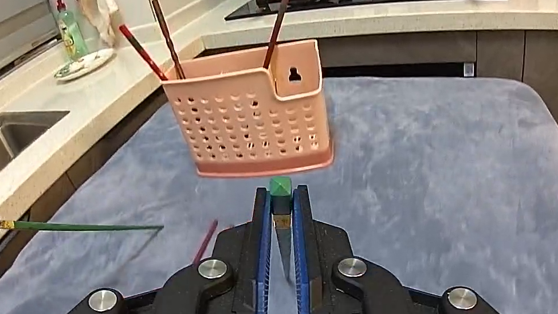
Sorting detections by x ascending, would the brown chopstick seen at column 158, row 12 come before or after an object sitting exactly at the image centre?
Before.
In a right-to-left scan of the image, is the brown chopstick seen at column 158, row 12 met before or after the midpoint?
After.
